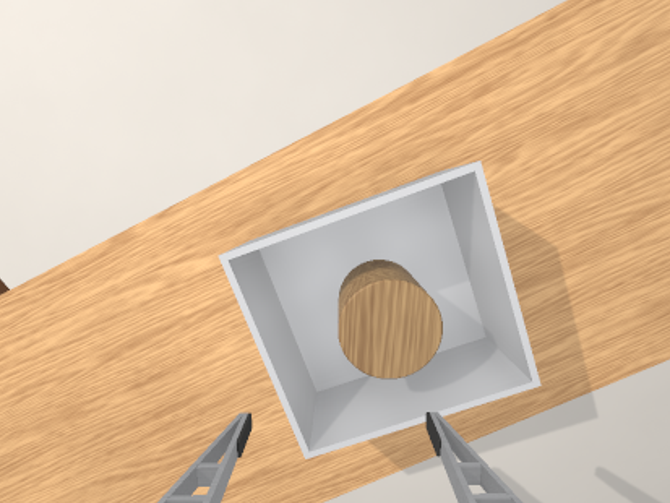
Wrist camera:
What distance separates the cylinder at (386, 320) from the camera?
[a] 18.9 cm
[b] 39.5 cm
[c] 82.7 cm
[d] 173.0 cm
a
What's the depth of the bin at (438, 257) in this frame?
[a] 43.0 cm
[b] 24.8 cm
b
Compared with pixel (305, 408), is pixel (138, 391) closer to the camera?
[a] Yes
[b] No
b
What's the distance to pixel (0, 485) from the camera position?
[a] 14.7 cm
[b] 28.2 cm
b
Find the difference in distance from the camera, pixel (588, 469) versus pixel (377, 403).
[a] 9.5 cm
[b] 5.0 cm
b
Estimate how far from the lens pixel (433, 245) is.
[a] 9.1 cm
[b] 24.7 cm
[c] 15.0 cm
b
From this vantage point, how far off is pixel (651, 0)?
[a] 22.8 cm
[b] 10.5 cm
a
